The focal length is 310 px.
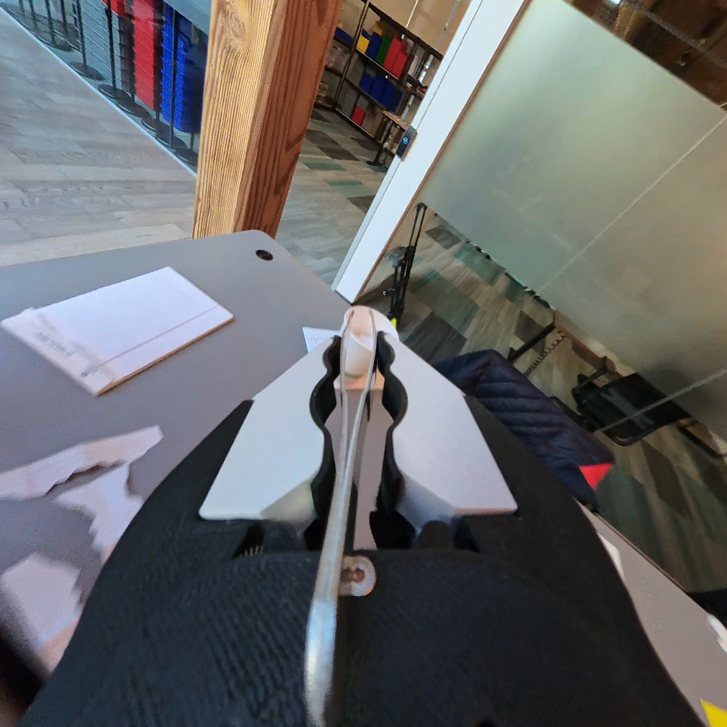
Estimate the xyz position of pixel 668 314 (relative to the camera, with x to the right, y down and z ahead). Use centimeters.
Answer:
(155.0, -25.1, 155.2)

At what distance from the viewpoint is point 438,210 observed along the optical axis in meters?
1.850

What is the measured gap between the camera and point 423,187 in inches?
72.10

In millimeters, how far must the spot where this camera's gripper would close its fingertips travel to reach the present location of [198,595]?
119

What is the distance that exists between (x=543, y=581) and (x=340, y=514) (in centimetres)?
3.9

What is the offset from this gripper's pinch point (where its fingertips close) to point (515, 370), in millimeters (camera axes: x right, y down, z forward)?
(442, 34, 732)

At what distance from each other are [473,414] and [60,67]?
4.632 m

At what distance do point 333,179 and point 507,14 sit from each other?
3.215 metres

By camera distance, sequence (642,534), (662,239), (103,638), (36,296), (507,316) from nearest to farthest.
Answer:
(103,638) < (36,296) < (662,239) < (642,534) < (507,316)

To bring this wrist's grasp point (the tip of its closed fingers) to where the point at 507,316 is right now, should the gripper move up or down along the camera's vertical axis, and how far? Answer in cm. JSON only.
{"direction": "up", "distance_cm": 59.6}

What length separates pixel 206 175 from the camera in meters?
0.797

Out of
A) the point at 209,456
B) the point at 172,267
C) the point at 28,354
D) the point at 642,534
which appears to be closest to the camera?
the point at 209,456

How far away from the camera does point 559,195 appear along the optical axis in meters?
1.543

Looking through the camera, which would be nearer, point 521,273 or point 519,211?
point 519,211

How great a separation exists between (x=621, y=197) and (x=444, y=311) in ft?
6.007

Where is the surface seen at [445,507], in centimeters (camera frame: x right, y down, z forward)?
(1.7, 3.0, 6.5)

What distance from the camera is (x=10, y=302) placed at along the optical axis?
0.345m

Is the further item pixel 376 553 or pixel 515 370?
pixel 515 370

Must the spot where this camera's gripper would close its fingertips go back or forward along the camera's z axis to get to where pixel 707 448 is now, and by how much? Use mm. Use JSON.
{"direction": "forward", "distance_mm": 3951}

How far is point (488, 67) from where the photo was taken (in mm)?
1433

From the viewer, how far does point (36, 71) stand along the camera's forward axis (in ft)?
8.244

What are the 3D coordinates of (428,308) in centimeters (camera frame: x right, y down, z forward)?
(66.6, -56.2, 310.9)

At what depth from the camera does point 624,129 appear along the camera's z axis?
1339 millimetres

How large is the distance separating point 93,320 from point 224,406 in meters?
0.188

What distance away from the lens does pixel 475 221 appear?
1.777 metres

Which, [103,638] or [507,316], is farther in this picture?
[507,316]

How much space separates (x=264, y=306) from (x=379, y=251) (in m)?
1.720
